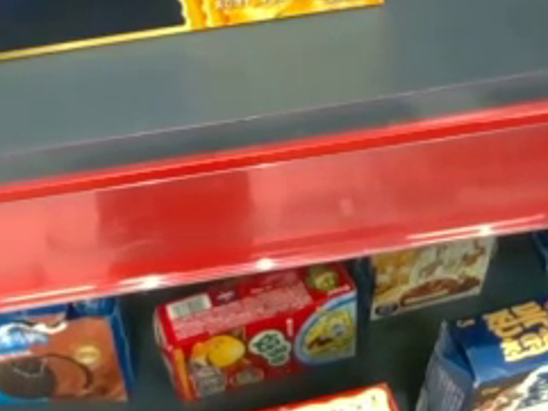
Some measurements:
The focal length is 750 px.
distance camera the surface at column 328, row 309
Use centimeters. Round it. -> About 48 cm.
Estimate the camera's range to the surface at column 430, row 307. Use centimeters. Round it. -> About 55 cm.
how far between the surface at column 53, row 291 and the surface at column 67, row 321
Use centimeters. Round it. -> About 28 cm.
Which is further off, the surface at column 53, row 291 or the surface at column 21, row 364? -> The surface at column 21, row 364.
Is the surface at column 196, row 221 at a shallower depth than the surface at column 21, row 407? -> Yes.
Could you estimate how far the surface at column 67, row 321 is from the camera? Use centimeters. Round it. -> About 46 cm.
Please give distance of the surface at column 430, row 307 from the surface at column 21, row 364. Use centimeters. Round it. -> About 29 cm.
